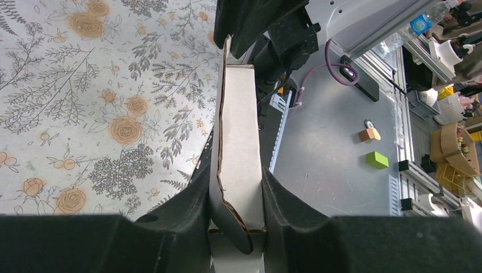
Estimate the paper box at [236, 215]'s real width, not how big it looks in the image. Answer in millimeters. Looks like 25 millimeters.
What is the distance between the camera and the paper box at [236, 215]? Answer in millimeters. 103 millimeters from the camera.
